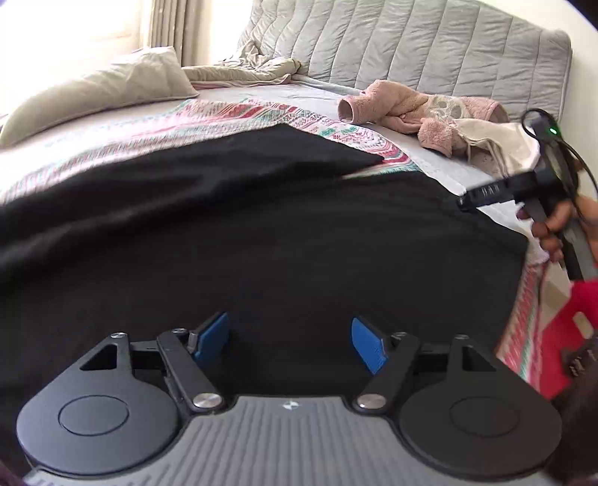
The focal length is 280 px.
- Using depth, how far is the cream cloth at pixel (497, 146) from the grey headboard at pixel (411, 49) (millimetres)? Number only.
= 629
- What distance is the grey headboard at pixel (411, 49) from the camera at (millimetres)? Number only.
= 788
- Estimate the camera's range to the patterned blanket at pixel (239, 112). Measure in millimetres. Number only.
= 517
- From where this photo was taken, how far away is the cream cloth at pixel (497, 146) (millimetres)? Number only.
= 482
